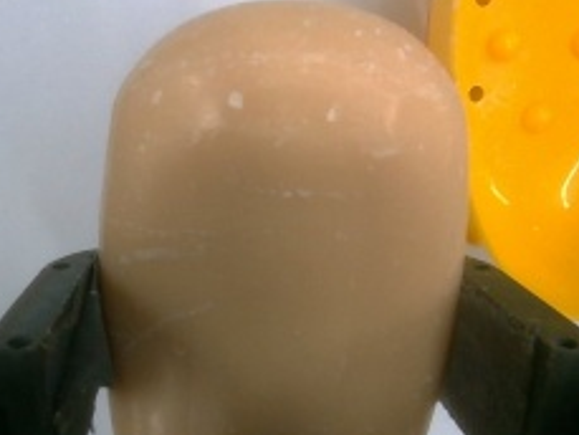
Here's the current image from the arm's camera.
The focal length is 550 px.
> Checking: how far is the tan rounded block at pixel (x=284, y=261) from the spot at (x=198, y=266)?
1.1 cm
